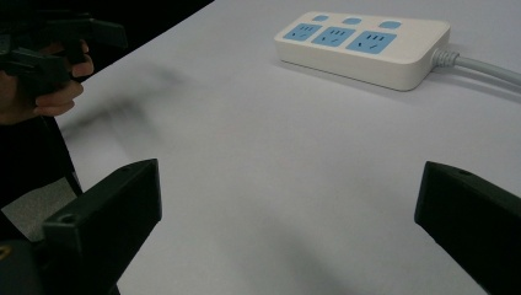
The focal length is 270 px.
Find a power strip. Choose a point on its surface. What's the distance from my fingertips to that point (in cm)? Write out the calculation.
Where the fingertips would meet: at (281, 168), depth ≈ 11.2 cm
Power strip: at (375, 49), depth ≈ 23.1 cm
Forward = object depth − fingertip depth = 23.1 − 11.2 = 11.9 cm
Right of the fingertips ≈ 9.2 cm
Down from the fingertips ≈ -9.4 cm
Straight-line distance = √(forward² + right² + down²) = √(11.9² + 9.2² + (-9.4)²) = 17.7 cm
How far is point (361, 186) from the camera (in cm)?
18.5
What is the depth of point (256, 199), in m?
0.206
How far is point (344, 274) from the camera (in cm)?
15.3
